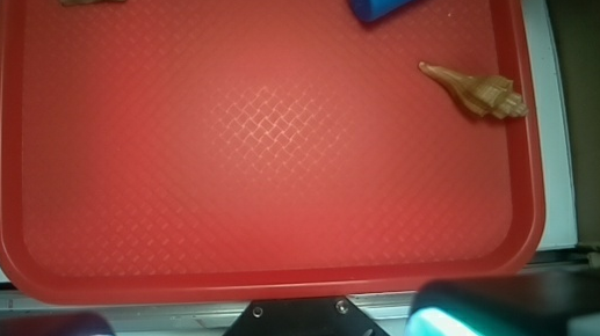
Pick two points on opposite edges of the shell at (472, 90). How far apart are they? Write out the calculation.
Real size ≈ 2.9 cm
Edge pixels: (468, 111), (475, 76)
Size in pixels = √((475 - 468)² + (111 - 76)²) = 36 px
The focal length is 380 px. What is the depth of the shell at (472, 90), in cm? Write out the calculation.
Depth = focal length × real size / size in pixels = 380 × 2.9 / 36 = 30.6 cm
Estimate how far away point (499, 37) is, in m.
0.312
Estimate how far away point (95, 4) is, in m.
0.307
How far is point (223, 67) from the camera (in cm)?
30.8
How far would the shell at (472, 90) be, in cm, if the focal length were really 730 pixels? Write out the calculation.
Depth = focal length × real size / size in pixels = 730 × 2.9 / 36 = 58.8 cm
